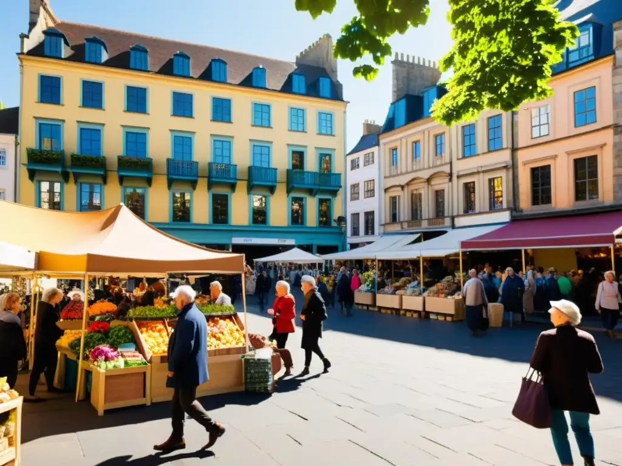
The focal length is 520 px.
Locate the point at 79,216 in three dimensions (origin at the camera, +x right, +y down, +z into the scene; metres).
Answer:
(-4.42, -0.32, 9.89)

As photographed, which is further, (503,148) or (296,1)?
(503,148)

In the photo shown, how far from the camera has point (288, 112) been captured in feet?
109

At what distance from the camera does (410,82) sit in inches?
1391

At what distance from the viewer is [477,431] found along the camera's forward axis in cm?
583

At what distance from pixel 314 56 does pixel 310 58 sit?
32 centimetres

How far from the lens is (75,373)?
8172mm

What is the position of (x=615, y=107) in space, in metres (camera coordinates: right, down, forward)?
(11.75, -4.85, 19.97)

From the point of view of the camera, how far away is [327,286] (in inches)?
961

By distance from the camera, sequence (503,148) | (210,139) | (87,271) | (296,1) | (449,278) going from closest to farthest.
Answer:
(296,1) < (87,271) < (449,278) < (503,148) < (210,139)

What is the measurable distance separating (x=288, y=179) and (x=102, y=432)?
2732 cm

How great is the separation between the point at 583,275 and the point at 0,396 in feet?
55.5

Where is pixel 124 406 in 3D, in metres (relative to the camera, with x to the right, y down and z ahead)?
(-2.52, 2.35, 6.97)

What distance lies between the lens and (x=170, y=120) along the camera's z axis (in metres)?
30.1

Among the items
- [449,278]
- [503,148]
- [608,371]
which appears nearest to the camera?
[608,371]

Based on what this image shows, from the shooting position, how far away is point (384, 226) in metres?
33.5

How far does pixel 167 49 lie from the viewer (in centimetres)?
3225

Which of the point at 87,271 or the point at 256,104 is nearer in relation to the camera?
the point at 87,271

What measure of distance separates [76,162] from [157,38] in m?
10.5

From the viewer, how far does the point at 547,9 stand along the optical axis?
20.7 ft

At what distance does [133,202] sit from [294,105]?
38.8ft

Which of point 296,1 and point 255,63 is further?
point 255,63

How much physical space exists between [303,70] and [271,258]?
58.6ft
